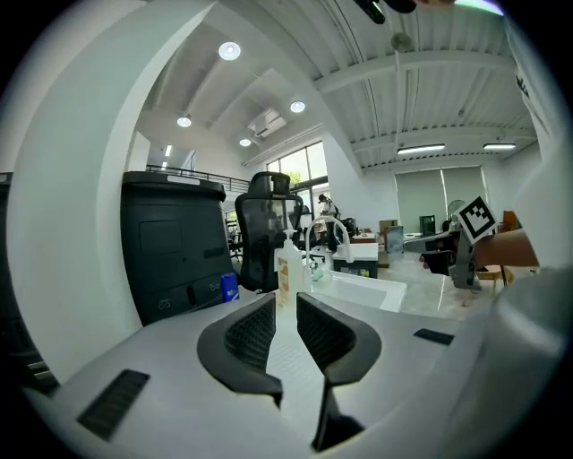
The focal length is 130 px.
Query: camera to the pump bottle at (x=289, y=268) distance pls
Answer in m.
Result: The depth is 0.49m.
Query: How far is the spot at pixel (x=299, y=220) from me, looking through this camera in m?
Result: 1.08m or so.
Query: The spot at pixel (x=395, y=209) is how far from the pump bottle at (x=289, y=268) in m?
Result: Around 5.18m, point to point.
